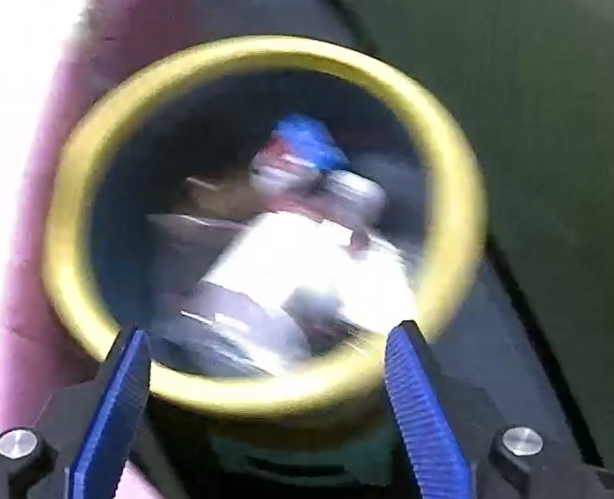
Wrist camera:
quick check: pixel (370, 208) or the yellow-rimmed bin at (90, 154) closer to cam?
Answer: the yellow-rimmed bin at (90, 154)
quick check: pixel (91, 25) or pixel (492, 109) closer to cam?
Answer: pixel (91, 25)
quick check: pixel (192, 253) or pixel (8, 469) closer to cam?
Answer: pixel (8, 469)
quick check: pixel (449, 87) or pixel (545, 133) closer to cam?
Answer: pixel (545, 133)
